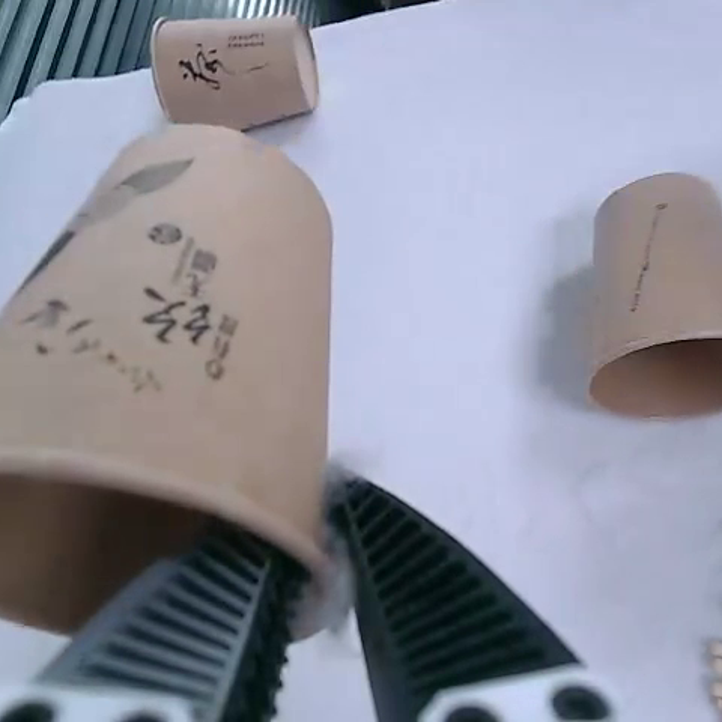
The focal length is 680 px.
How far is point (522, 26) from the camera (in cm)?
35.8
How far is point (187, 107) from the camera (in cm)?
38.2
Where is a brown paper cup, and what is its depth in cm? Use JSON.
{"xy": [697, 361], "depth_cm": 28.4}
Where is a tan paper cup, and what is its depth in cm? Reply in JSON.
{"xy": [235, 74], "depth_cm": 36.8}
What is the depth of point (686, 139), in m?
0.32
